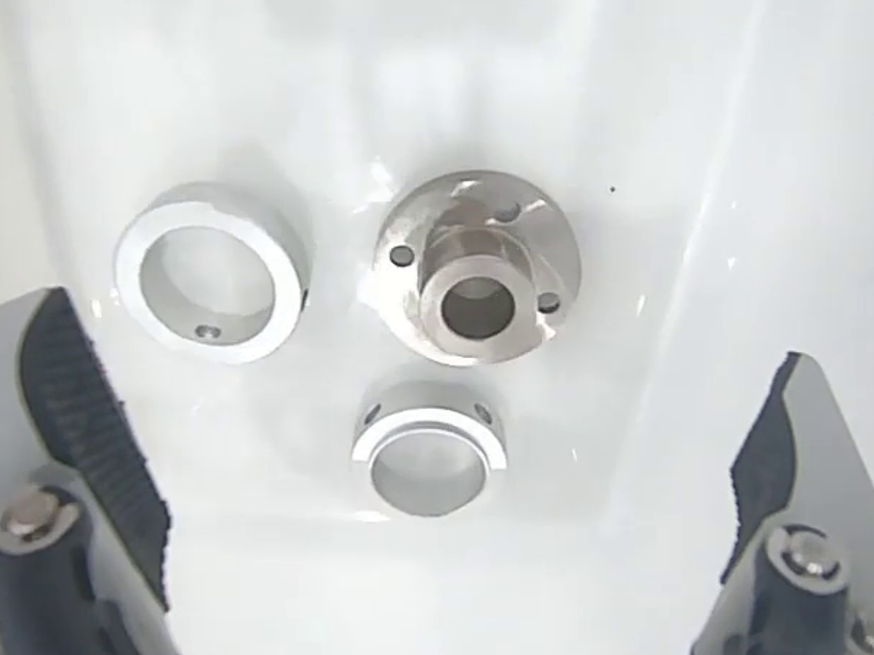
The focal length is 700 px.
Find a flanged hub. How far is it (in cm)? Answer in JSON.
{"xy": [537, 264], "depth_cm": 17.6}
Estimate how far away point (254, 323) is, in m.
0.200
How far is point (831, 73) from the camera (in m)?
0.163
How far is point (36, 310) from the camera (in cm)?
10.0
